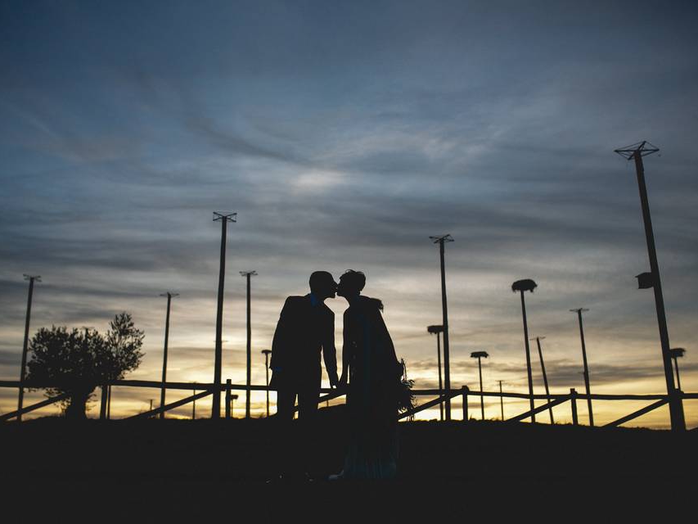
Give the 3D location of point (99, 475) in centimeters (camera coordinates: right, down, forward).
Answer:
(-288, 247, 691)

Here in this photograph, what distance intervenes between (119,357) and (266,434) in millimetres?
35441

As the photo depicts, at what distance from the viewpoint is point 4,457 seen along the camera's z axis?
9685mm

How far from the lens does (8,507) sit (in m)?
4.50

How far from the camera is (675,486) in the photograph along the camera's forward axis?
5870 mm

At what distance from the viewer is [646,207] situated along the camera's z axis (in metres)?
25.2

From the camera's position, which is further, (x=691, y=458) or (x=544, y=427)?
(x=544, y=427)

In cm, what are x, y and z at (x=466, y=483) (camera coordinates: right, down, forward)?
(120, 228, 622)

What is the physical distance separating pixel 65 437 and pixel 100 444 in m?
1.71

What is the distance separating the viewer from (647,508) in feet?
15.5

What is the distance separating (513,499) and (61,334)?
44468 mm

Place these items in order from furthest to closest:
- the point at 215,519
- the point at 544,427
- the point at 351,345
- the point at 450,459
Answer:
the point at 544,427, the point at 450,459, the point at 351,345, the point at 215,519

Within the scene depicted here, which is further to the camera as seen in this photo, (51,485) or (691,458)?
(691,458)

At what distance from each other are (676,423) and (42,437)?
57.7 feet

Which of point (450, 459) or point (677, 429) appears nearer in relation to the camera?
point (450, 459)

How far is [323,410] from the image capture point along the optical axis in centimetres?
1366

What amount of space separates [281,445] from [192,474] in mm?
1483

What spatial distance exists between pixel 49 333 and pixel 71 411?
33.1m

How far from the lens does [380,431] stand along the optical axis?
686 centimetres

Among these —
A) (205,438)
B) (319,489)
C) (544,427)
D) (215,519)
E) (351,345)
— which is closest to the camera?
(215,519)

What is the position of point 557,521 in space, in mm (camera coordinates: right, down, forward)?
(1455, 1811, 4243)

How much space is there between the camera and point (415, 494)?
5.42 metres

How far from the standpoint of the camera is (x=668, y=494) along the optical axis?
5376 mm
